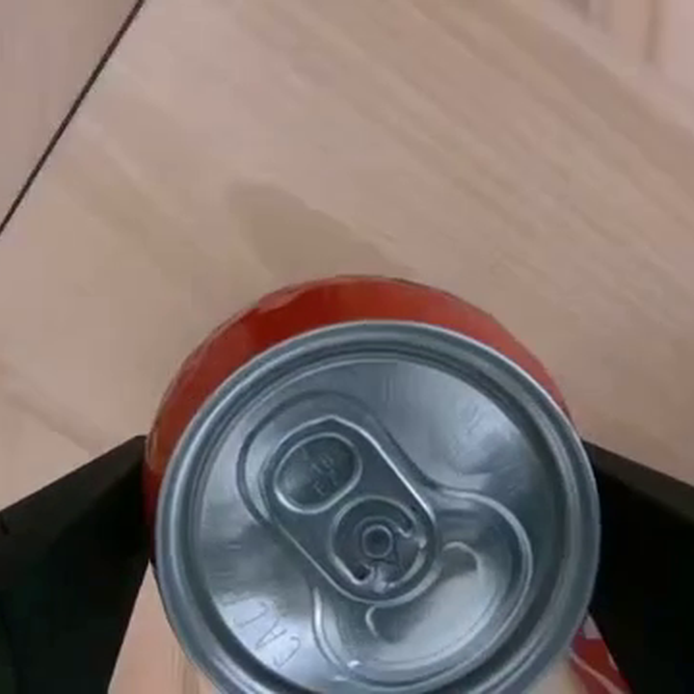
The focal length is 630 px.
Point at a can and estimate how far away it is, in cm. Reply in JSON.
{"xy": [371, 484], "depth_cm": 8.2}
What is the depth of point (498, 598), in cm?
8.3
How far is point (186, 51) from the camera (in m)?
0.188
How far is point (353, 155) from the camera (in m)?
0.193
